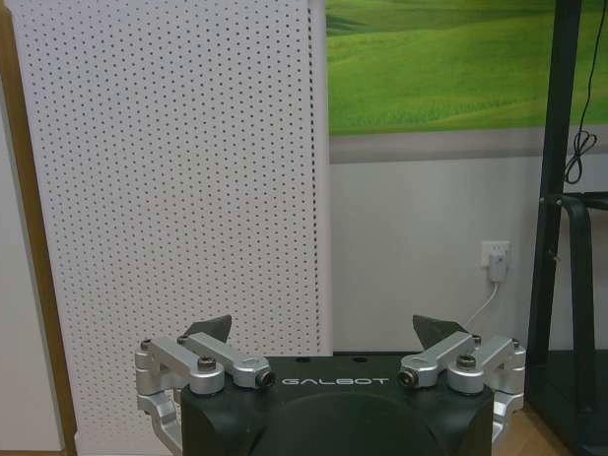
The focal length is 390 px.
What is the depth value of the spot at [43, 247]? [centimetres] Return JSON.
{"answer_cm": 80.7}
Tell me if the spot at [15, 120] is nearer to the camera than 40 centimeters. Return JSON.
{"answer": false}
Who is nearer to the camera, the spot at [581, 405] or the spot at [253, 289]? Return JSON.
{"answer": "spot at [253, 289]"}
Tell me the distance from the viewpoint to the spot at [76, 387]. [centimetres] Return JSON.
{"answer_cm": 80.2}
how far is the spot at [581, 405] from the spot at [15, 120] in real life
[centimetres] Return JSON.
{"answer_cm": 139.9}
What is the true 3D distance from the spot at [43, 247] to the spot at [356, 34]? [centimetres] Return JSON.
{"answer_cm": 97.3}
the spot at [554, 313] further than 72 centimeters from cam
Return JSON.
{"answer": true}
